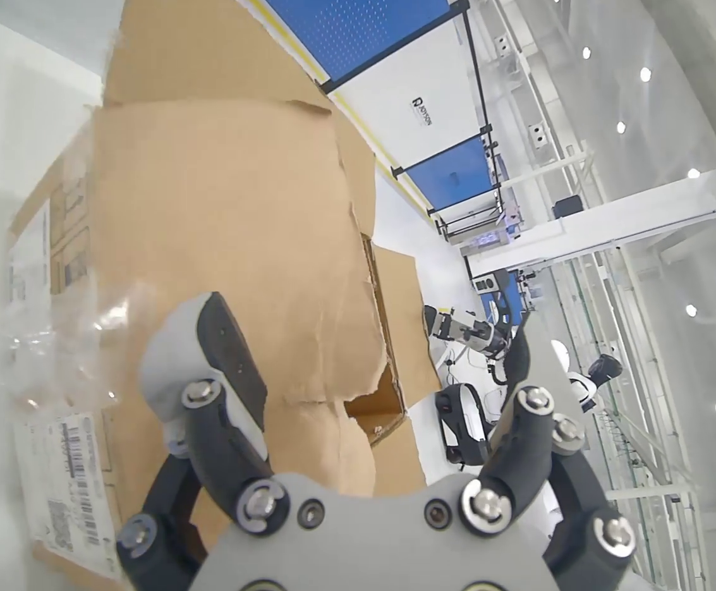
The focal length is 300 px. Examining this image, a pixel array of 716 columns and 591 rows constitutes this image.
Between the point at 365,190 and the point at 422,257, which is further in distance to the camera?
the point at 422,257

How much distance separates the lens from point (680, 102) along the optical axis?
4134 millimetres

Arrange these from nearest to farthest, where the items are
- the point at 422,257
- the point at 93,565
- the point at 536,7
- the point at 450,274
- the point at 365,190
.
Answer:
the point at 93,565
the point at 365,190
the point at 422,257
the point at 450,274
the point at 536,7

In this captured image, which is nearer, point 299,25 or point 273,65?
point 273,65

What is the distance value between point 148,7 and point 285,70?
0.113 m

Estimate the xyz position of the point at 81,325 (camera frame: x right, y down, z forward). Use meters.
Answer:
(-0.126, 0.013, 0.138)

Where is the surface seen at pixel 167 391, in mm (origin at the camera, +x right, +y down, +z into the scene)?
(-51, 26, 81)

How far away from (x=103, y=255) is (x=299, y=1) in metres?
2.311

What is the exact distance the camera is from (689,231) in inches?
191.25

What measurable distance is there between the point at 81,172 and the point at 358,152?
0.290 meters

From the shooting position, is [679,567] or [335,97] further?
[679,567]

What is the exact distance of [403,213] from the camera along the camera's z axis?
11.362 ft

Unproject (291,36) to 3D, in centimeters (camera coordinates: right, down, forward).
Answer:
(-42.9, -165.2, 190.3)

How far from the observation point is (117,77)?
153mm

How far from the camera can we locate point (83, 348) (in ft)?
0.445

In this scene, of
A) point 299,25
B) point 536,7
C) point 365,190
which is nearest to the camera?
point 365,190

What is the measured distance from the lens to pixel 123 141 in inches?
6.05

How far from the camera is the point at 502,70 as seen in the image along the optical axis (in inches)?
234.04

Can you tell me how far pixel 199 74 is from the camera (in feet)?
0.628

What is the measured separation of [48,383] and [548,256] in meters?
6.742

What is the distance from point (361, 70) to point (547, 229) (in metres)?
5.051

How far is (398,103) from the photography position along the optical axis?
8.216ft

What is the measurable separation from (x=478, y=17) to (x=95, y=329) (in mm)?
8194
